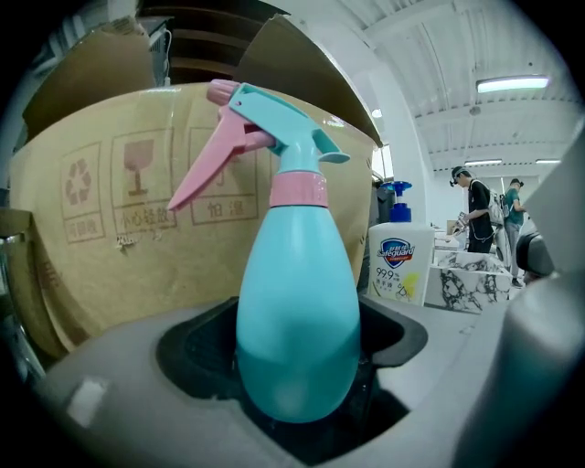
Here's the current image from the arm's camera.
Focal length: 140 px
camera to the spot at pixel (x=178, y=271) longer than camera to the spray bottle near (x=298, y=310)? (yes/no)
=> Yes
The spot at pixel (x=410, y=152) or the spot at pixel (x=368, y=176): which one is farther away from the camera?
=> Looks like the spot at pixel (x=410, y=152).
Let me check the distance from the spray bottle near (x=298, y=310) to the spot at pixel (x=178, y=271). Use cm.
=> I get 9.0 cm.
